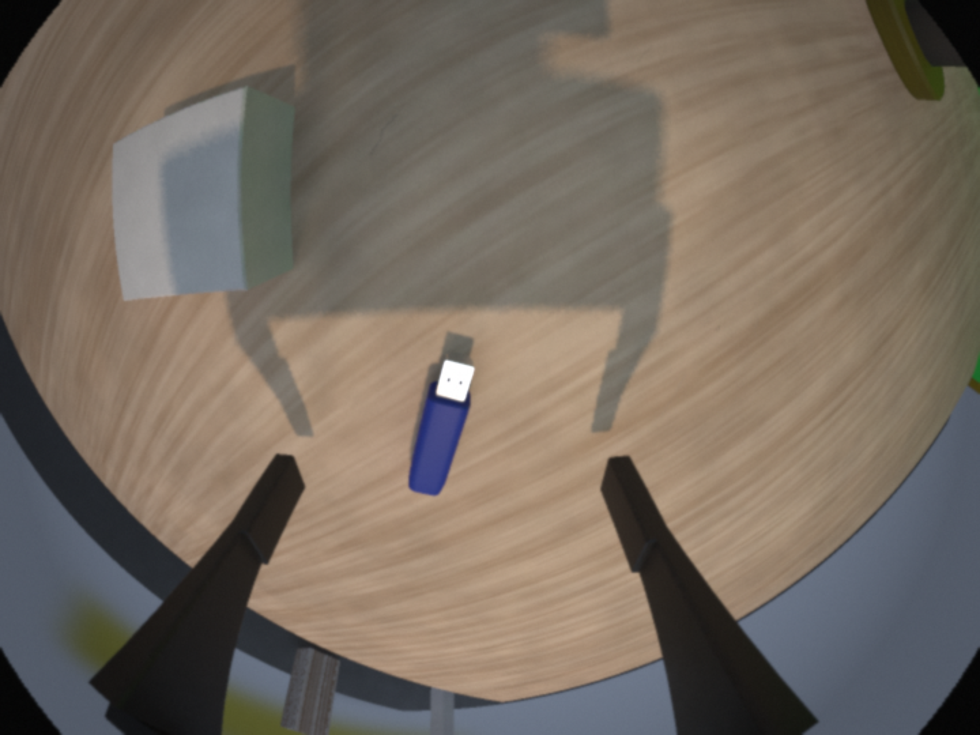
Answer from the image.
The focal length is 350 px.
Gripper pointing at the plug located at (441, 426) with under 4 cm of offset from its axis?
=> Yes.
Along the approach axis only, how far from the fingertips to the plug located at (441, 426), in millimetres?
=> Around 6 mm forward.
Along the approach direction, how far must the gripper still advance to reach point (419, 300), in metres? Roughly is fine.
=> Approx. 0.02 m.
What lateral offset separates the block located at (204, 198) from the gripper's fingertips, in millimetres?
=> My estimate is 54 mm to the left.
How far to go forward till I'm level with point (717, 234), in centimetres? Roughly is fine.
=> Close to 2 cm.
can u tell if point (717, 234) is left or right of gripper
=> Point (717, 234)? right.
